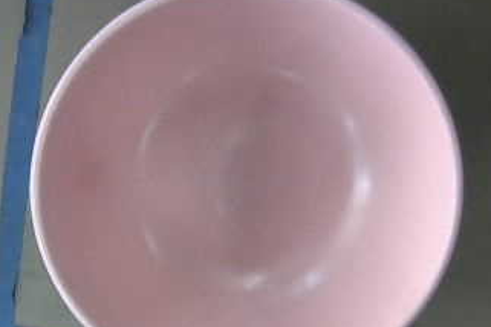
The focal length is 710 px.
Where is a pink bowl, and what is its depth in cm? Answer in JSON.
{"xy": [245, 194], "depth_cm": 26.6}
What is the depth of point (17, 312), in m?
0.287
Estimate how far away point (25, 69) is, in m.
0.260
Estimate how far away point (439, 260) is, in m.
0.228
